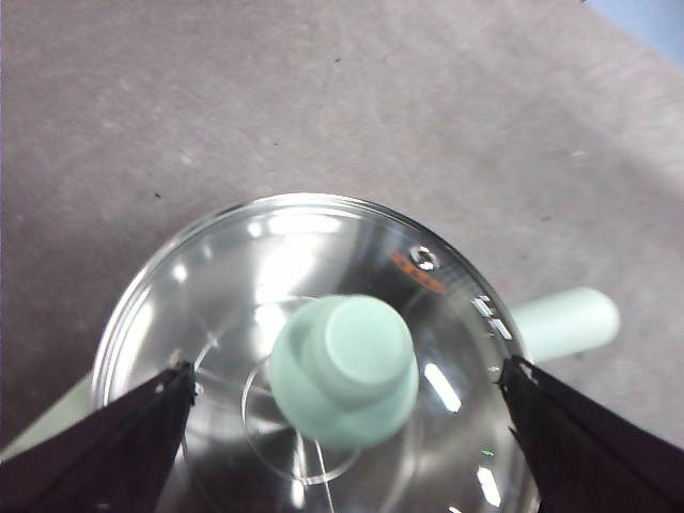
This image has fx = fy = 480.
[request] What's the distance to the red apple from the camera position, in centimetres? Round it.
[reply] Can't see any red apple.
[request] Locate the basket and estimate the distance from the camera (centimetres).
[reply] Not in the image.
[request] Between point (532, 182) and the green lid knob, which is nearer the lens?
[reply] The green lid knob.
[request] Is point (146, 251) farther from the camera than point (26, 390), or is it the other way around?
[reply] Point (146, 251).
